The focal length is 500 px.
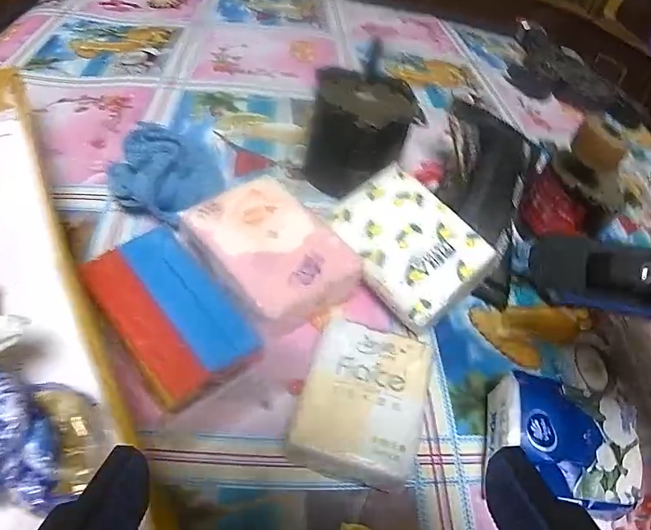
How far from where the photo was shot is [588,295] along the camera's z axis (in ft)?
0.456

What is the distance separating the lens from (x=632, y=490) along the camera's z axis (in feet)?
0.553

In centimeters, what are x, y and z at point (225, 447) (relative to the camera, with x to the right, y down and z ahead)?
(-3.9, 7.0, 18.0)

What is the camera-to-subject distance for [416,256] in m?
0.229

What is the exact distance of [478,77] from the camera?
49.2 cm

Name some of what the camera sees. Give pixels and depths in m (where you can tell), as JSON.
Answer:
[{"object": "red-blue sponge", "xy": [172, 317], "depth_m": 0.196}, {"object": "blue cloth", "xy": [159, 168], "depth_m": 0.235}, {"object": "black cup", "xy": [361, 127], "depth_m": 0.258}, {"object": "yellow-rimmed tray", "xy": [37, 195]}]

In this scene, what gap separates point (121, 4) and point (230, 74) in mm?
229

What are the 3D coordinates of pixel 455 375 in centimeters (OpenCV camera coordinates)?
(6.2, 5.1, 22.4)

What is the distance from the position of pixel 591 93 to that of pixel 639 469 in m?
0.459

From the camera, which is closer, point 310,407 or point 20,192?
point 310,407

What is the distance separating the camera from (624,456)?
0.177m

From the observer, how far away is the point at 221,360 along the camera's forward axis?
0.614 feet

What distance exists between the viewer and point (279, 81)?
394mm

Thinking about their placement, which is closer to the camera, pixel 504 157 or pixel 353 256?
pixel 353 256

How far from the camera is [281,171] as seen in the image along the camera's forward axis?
30.6 centimetres

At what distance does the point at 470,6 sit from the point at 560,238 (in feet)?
4.279

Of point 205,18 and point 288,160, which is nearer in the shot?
point 288,160

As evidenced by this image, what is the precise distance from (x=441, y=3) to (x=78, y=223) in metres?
1.254
